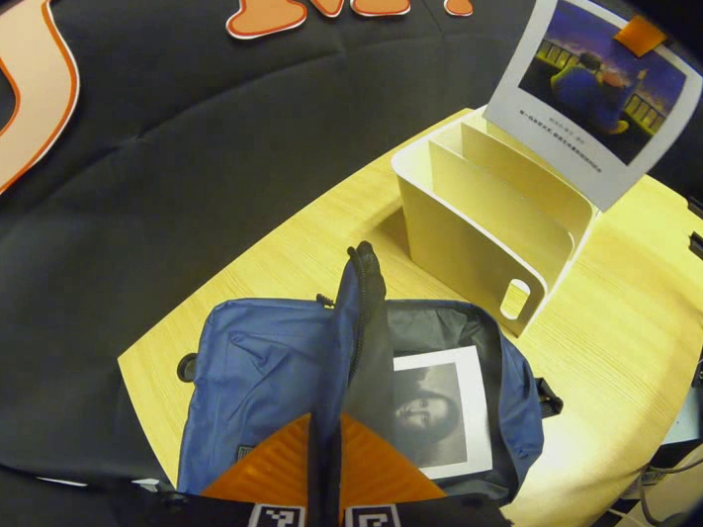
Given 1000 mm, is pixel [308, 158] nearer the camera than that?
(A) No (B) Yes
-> B
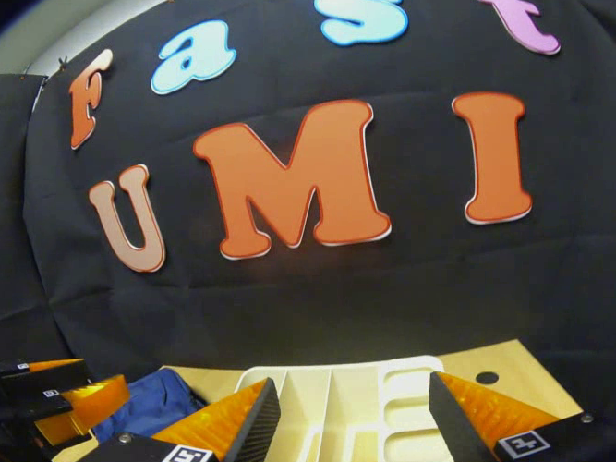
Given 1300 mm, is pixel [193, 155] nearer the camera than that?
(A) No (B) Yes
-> B
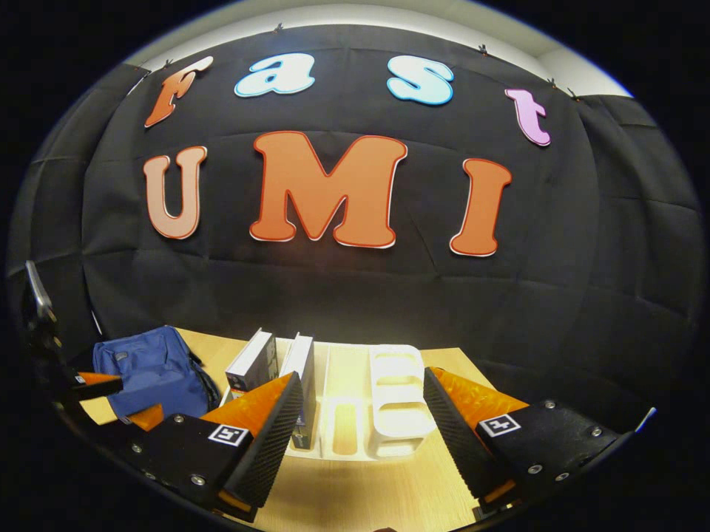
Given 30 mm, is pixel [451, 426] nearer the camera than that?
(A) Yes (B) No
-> B
